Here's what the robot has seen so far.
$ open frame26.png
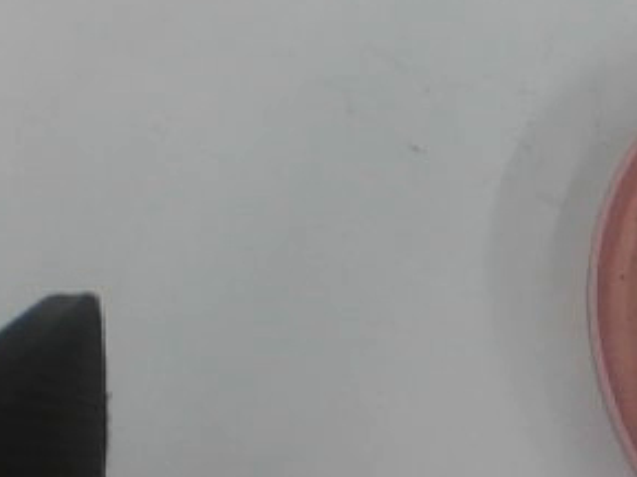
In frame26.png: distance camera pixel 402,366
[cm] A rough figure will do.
40 cm

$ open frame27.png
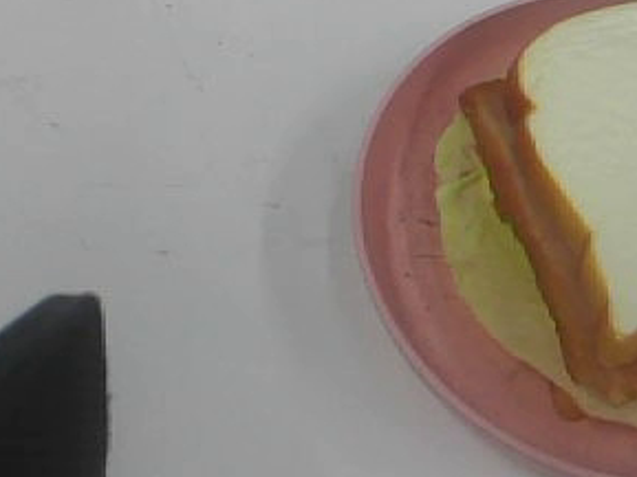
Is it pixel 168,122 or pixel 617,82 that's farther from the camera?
Pixel 168,122

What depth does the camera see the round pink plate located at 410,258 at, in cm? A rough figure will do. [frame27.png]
40 cm

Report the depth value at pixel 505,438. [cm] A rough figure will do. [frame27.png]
35 cm

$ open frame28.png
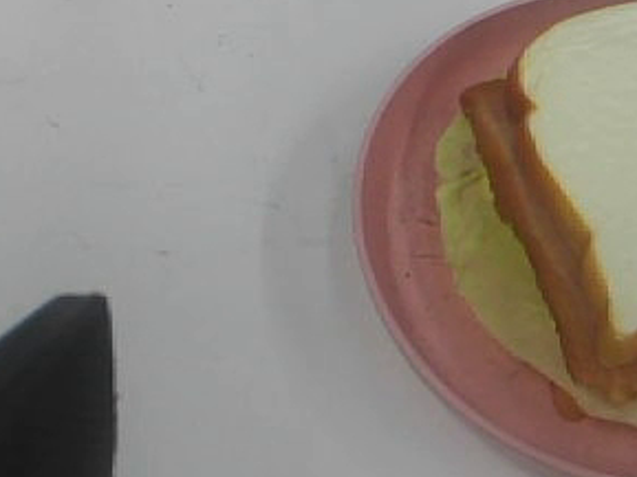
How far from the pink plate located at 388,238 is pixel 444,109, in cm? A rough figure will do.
6 cm

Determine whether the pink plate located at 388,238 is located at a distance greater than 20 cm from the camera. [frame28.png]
Yes

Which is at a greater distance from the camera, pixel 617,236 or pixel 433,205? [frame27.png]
Pixel 433,205

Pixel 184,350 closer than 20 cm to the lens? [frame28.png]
No

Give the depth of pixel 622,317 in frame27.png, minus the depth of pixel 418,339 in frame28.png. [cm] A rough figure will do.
-5 cm

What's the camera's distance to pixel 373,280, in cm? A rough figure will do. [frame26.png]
41 cm

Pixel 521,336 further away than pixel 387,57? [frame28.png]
No

